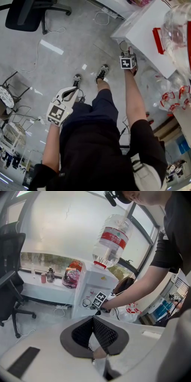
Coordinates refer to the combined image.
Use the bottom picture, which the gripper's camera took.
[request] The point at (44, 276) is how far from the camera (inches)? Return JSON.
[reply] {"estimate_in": 25.0}
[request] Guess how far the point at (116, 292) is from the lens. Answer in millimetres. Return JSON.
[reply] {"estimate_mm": 1221}
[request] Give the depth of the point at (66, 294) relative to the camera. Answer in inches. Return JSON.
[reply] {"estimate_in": 30.1}
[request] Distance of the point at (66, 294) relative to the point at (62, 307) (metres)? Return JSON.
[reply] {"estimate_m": 0.296}
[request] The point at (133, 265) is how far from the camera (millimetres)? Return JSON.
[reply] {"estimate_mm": 1155}
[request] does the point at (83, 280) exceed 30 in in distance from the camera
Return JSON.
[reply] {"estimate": false}
